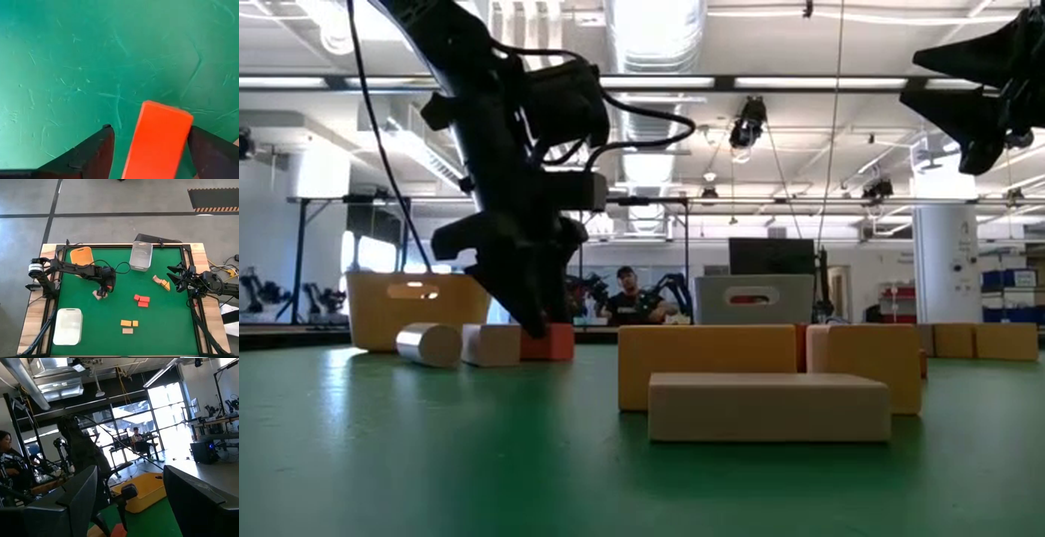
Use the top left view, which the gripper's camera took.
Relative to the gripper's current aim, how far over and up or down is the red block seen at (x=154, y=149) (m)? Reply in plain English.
For the TCP to aim directly at the red block seen at (x=154, y=149), the required in-plane correction is 0.000 m right and 0.005 m down.

